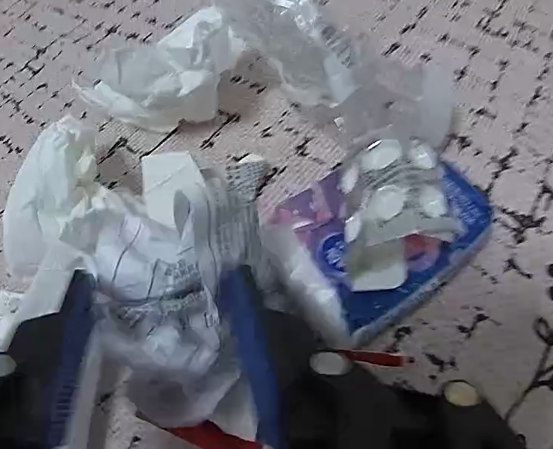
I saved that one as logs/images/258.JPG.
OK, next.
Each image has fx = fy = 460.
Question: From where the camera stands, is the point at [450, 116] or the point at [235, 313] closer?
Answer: point at [235, 313]

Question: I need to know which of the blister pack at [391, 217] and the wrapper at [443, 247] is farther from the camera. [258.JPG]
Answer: wrapper

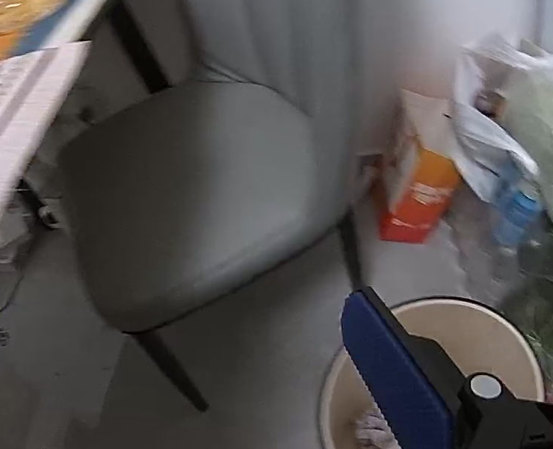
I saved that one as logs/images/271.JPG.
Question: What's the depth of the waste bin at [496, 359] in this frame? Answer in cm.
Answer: 47.7

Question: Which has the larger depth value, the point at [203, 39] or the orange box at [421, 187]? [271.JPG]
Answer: orange box at [421, 187]

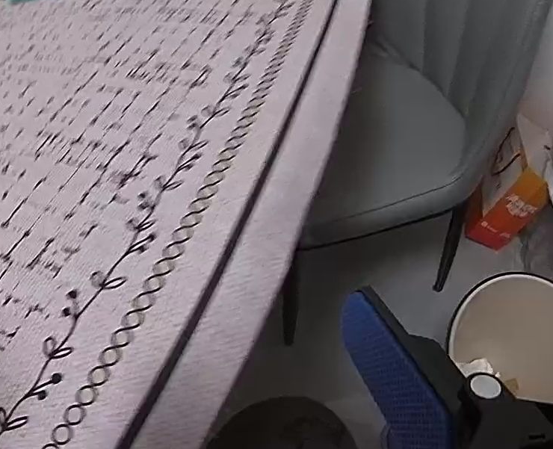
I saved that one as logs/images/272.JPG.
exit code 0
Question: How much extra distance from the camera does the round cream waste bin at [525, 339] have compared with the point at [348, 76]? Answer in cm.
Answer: 28.0

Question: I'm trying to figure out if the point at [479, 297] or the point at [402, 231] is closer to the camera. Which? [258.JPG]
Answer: point at [402, 231]

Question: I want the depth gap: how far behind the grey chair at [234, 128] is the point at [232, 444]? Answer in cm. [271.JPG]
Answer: 11.3

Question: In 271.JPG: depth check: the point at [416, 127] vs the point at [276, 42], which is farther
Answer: point at [416, 127]

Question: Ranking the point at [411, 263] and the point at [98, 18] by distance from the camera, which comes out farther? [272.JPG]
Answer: point at [411, 263]

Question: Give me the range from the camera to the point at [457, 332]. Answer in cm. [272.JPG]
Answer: 61.8

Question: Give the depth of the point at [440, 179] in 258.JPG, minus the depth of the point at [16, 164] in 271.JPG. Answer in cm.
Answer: -9.8

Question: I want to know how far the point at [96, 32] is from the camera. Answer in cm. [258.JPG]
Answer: 29.7

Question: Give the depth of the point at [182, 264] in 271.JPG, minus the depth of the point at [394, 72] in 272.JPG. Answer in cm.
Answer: -30.6

